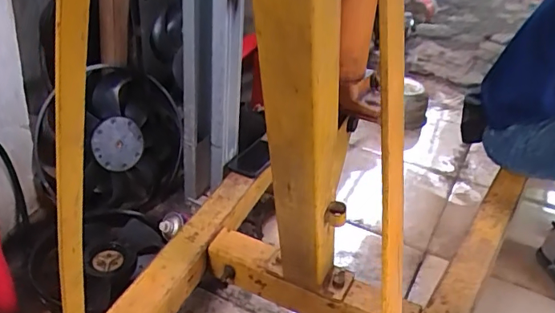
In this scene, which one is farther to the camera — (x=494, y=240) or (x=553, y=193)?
(x=553, y=193)

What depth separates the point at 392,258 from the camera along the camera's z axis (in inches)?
15.58

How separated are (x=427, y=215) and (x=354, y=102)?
72.9cm

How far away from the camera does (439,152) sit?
155.1 centimetres

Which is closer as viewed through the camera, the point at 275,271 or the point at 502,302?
the point at 275,271

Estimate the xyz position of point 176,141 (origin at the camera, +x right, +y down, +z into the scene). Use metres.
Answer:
(-0.256, -0.038, 1.260)

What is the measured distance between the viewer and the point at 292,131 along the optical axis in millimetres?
576

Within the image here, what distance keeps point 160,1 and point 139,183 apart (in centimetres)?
43.6

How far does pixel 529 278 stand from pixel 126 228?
93.0 cm

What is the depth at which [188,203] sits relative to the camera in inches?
46.24

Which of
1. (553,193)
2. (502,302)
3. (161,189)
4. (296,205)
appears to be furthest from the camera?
(553,193)

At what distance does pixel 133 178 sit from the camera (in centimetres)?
114.0

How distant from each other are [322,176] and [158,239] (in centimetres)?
57.2

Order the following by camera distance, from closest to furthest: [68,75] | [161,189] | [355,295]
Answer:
[68,75] < [355,295] < [161,189]

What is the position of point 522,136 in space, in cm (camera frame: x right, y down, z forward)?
(50.8, -4.2, 102.6)

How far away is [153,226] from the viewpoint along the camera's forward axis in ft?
3.513

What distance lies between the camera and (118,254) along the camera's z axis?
97.6 cm

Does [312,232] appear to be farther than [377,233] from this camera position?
No

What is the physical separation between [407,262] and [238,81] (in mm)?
549

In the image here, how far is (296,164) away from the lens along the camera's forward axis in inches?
23.85

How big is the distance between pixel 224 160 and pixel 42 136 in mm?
366

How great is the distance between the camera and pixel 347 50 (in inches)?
24.84

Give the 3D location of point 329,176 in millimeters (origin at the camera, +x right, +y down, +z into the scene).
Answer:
(67, 25, 641)
